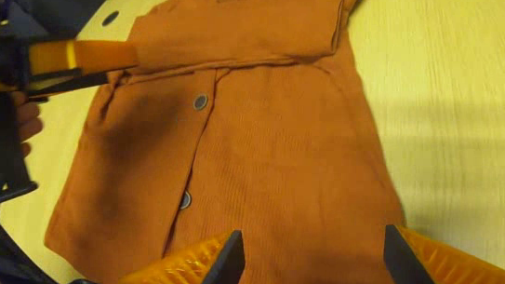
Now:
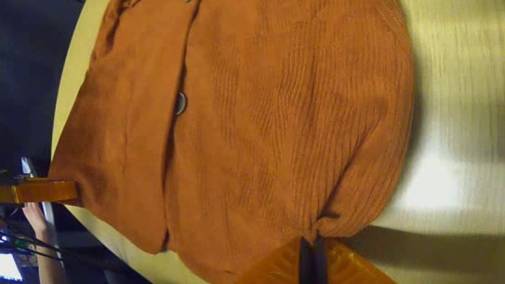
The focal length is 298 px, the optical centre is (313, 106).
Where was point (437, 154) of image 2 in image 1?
hidden
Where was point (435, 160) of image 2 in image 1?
hidden
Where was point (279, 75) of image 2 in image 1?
[284, 200]
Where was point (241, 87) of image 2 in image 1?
[249, 202]
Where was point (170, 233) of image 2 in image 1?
out of view
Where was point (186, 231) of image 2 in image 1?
out of view
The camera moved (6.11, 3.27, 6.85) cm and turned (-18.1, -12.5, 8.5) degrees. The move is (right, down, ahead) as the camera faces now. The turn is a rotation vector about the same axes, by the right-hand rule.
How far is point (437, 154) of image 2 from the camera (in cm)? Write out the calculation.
Match in image 1: hidden, so can't triangulate
Depth by eye ≈ 14.6 cm
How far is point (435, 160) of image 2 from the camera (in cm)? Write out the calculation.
Match in image 1: hidden, so can't triangulate
Depth by eye ≈ 14.6 cm
